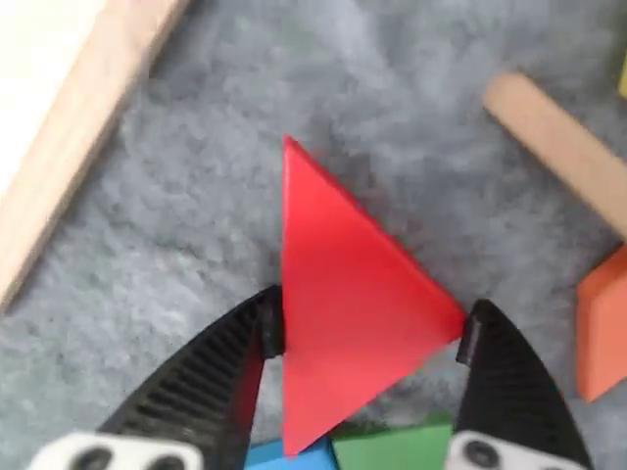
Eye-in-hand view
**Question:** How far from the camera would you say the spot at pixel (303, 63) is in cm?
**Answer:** Roughly 9.2 cm.

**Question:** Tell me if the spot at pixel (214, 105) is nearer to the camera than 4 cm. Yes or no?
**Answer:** No.

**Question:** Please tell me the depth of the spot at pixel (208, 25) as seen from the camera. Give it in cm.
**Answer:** Roughly 8.9 cm.

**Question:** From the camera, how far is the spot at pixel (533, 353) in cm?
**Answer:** Roughly 9.6 cm.

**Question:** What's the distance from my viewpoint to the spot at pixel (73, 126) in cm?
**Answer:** Roughly 8.8 cm.

